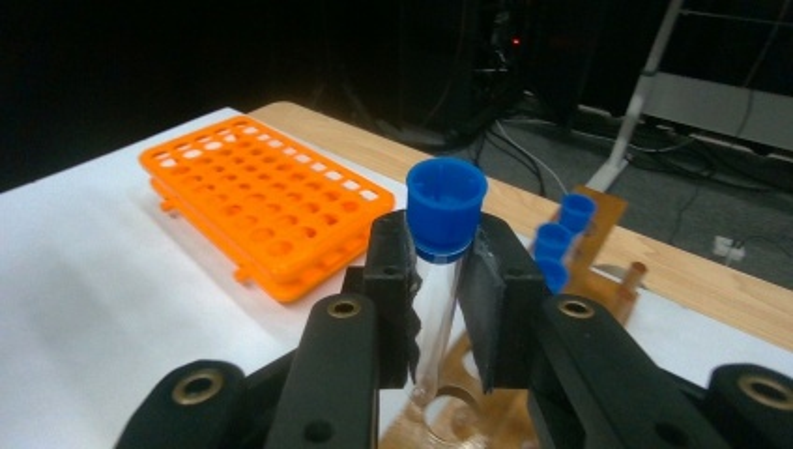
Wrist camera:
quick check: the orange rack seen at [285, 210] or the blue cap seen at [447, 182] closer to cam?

blue cap

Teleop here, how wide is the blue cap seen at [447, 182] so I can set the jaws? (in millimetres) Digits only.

12

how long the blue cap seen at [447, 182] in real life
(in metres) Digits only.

0.018

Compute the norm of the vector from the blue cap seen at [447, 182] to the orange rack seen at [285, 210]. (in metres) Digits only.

0.273

